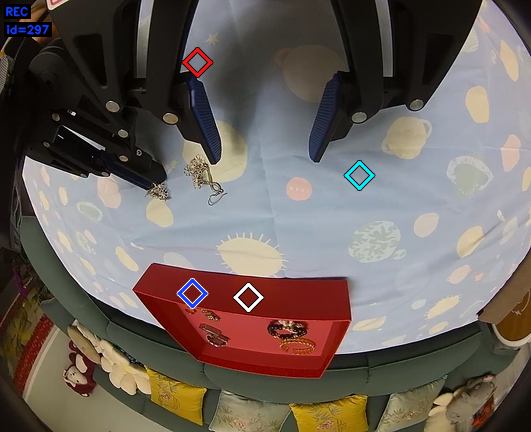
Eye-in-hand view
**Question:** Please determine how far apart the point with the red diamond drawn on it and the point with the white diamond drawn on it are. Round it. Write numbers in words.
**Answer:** Eight inches

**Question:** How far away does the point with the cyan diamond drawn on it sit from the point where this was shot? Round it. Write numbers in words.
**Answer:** Five inches

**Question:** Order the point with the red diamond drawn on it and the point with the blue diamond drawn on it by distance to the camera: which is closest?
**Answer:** The point with the red diamond drawn on it

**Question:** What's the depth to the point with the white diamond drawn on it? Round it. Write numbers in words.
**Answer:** Seven inches

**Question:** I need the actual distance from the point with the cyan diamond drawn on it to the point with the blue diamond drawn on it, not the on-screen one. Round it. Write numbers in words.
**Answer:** Seven inches

